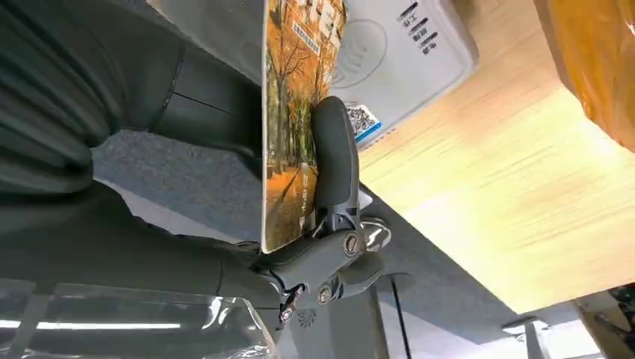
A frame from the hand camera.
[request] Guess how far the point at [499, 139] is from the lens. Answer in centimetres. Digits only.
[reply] 22.0
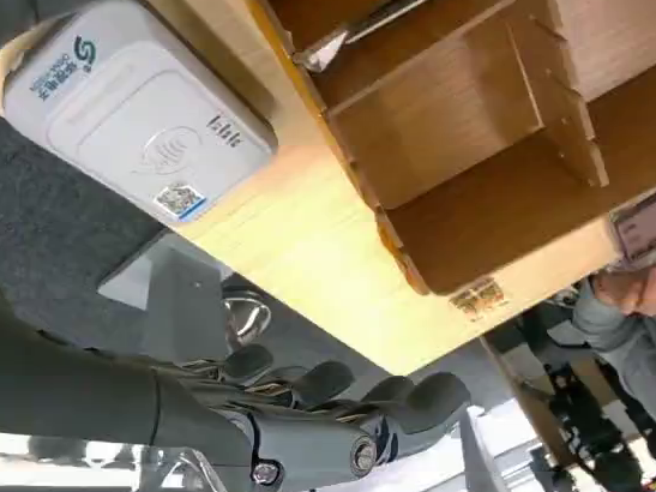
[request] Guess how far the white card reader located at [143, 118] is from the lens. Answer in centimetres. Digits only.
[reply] 26.1
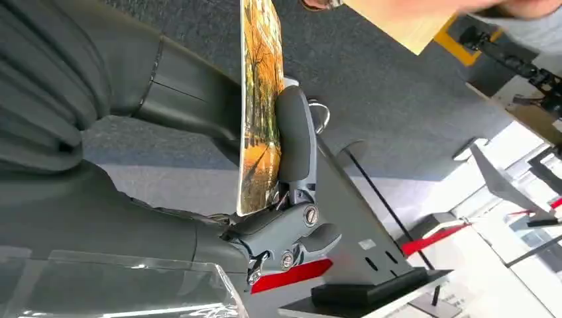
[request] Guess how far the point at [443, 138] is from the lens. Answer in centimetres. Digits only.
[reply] 262.4
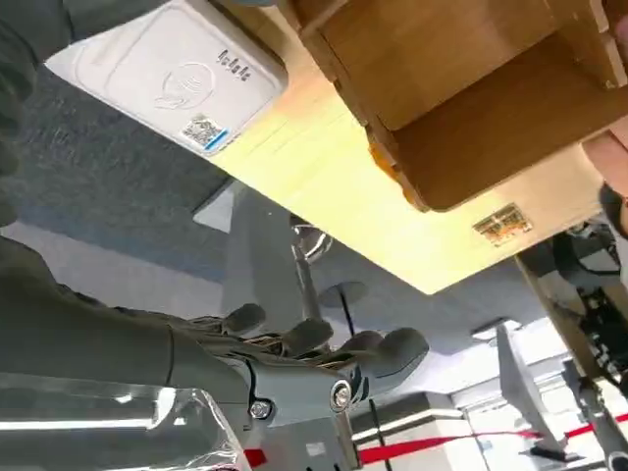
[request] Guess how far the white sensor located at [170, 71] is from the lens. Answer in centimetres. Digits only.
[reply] 24.1
